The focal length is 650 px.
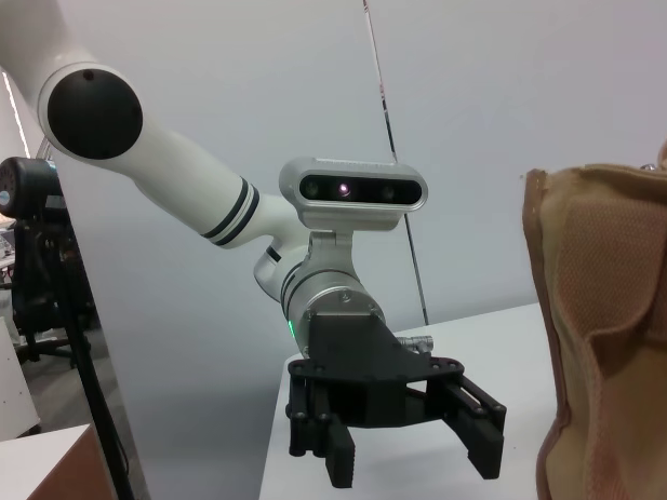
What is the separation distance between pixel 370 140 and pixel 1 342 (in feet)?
9.883

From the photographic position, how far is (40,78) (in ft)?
1.400

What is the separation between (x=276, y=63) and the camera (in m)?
0.825

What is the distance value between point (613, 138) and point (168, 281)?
1.975 feet

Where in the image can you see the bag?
(612, 337)

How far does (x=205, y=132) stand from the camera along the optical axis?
84.3cm

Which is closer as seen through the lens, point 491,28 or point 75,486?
point 491,28

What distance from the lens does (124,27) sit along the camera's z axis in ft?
2.699

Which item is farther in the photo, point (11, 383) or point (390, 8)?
point (11, 383)

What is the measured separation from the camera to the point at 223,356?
2.921ft

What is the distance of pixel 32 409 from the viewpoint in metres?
3.438

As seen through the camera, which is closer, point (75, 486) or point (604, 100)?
point (604, 100)

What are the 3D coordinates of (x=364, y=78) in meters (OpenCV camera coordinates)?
(0.039, -0.216, 0.825)

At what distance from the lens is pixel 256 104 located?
2.739 ft

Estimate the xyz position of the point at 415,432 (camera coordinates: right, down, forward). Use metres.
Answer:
(0.074, 0.165, 0.593)

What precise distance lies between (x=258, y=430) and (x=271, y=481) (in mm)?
348

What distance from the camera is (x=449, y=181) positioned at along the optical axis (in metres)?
0.846

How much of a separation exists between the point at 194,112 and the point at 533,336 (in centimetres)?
49.8
